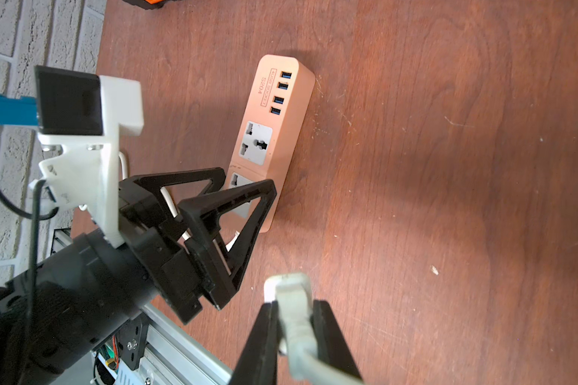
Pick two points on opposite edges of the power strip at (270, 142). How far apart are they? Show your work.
True size ~ 5.7 cm
Endpoints: (239, 133), (293, 150)
Size in the image = sqrt((293 - 239)**2 + (150 - 133)**2) = 57 px
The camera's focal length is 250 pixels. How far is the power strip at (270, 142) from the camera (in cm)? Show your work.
Depth = focal length * true size / size in the image = 250 * 5.7 / 57 = 25.0 cm
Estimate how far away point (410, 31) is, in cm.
20.2
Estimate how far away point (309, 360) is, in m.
0.067
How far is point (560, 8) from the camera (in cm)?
15.6
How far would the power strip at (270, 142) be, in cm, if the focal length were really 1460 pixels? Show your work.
Depth = focal length * true size / size in the image = 1460 * 5.7 / 57 = 146.0 cm
